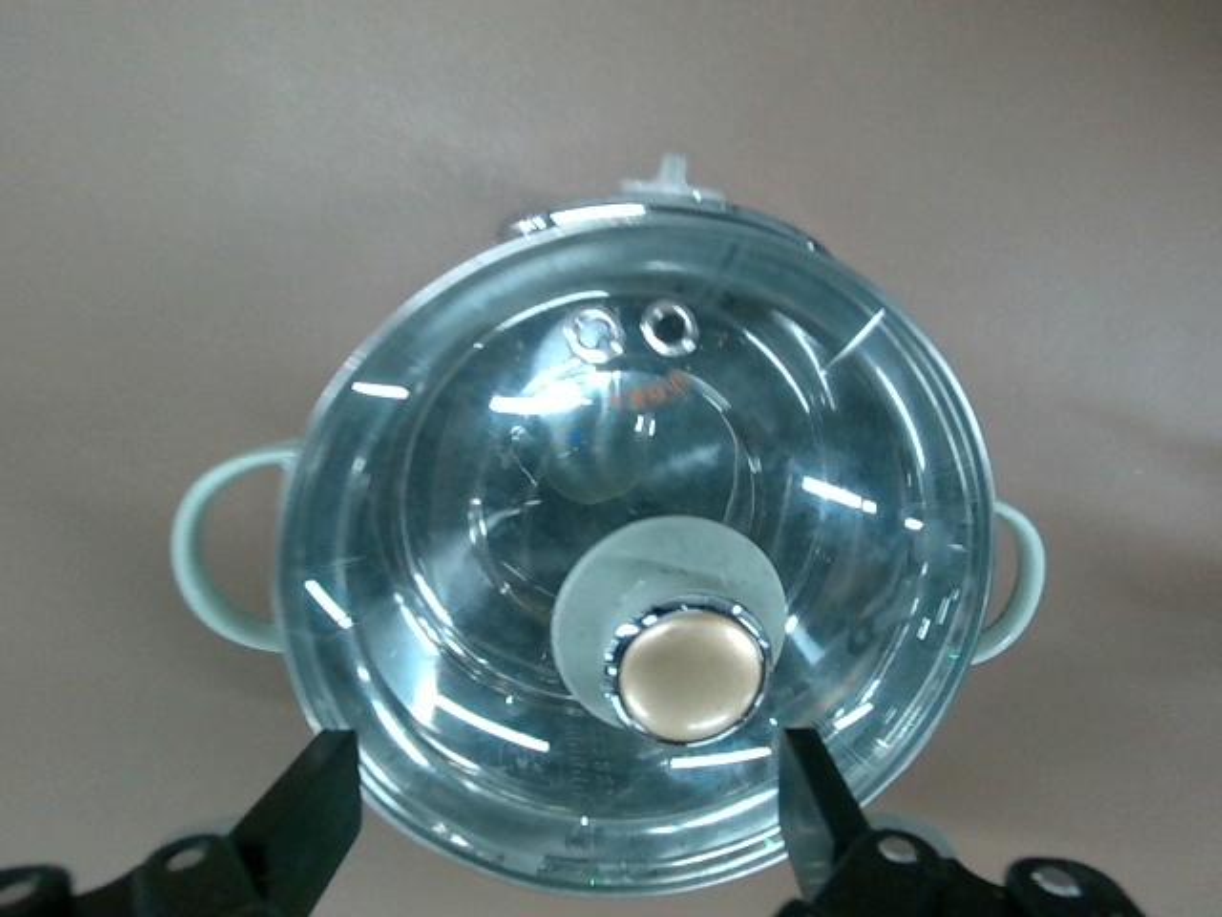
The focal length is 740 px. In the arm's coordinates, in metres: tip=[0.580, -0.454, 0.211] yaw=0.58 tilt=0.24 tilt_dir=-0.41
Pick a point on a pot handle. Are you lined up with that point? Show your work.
Pot handle: pixel (252, 631)
Where the gripper would land: (558, 641)
Offset right in the image ~ -0.102 m
Offset up in the image ~ -0.017 m
Image right, in the arm's axes = (cos(yaw), sin(yaw)) = (cos(0.58), sin(0.58)) = (0.836, 0.548)
Image up, in the arm's axes = (-sin(yaw), cos(yaw)) = (-0.548, 0.836)
Move = offset right * image right + offset up * image up = -0.102 * (0.836, 0.548) + (-0.017) * (-0.548, 0.836) = (-0.076, -0.070) m
Goal = tip + move = (0.580, -0.454) + (-0.076, -0.070) = (0.504, -0.524) m
Distance to move = sqrt((-0.076)**2 + (-0.070)**2) = 0.103 m
Lined up (within 0.02 m)? 0.103 >= 0.02, so no
